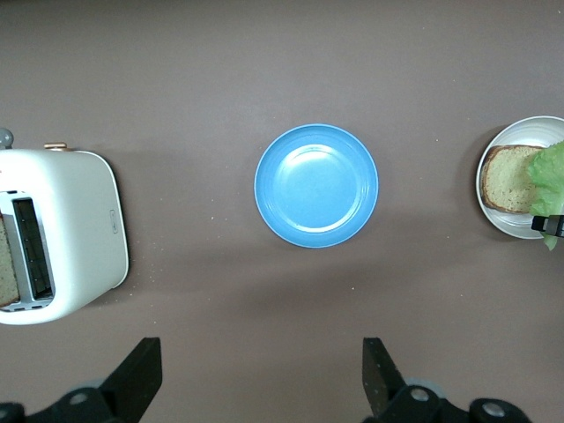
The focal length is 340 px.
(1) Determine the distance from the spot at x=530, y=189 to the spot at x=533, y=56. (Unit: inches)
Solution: 8.4 in or so.
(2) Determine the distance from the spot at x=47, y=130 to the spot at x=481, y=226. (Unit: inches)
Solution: 29.4 in or so.
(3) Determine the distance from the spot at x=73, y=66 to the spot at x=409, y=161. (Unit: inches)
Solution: 22.3 in or so.
